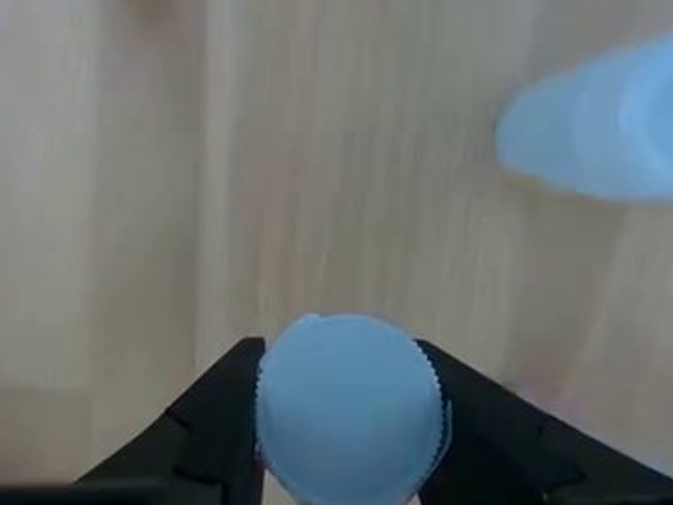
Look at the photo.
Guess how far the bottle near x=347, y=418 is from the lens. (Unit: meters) 0.081 m
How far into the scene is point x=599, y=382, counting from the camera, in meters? 0.193 m
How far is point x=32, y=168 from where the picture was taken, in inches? 8.0 in
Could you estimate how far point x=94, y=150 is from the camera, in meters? 0.206 m
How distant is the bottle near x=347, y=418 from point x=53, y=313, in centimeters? 16.8 cm
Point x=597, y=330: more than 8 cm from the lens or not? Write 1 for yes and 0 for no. 1
